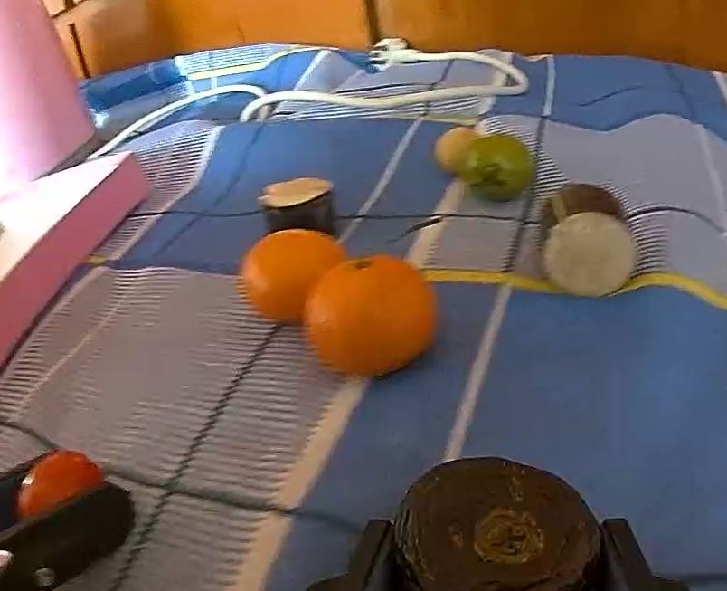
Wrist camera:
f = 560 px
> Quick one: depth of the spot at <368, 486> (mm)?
138 millimetres
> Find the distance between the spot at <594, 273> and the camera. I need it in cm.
17.8 centimetres
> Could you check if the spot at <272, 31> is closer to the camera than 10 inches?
nope
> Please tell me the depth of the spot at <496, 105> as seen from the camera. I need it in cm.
33.0 centimetres
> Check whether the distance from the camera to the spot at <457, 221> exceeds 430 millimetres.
nope
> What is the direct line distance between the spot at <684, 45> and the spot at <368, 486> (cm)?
44.5 centimetres
